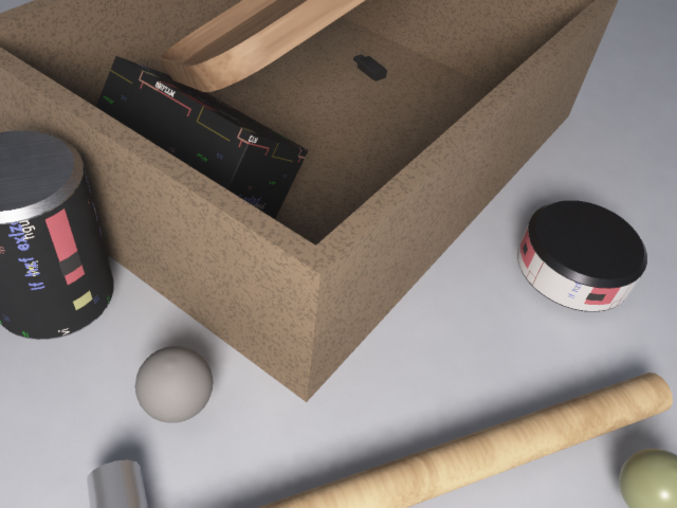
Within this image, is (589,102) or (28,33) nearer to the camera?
(28,33)

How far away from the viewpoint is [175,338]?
1.353ft

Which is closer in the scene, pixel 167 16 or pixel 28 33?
pixel 28 33

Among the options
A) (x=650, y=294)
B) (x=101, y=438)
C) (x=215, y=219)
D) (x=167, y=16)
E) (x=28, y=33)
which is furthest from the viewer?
(x=167, y=16)

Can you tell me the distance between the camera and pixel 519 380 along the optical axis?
41.5 centimetres

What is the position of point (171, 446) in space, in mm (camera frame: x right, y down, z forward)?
(-94, 108, 364)

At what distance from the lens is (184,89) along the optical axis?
1.487ft

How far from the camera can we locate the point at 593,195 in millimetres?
545

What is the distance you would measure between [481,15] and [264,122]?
0.228m

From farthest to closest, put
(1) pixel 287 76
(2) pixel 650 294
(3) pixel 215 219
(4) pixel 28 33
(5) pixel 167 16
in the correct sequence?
(1) pixel 287 76
(5) pixel 167 16
(2) pixel 650 294
(4) pixel 28 33
(3) pixel 215 219

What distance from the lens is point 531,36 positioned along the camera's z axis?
1.916 feet

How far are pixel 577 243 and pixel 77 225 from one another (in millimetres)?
326

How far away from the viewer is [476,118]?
1.304 ft

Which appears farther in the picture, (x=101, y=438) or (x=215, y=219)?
(x=101, y=438)

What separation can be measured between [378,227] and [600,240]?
20.6 cm

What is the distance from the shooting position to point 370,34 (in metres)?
0.685

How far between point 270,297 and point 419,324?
5.22 inches

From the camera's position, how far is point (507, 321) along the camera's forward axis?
17.57 inches

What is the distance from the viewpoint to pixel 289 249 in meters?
0.310

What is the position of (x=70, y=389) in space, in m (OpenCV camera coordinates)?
(-0.159, 0.080, 0.382)

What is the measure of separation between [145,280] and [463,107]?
13.42 inches

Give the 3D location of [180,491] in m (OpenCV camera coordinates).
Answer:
(-0.085, 0.128, 0.348)

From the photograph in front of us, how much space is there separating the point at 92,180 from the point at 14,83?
0.073 m
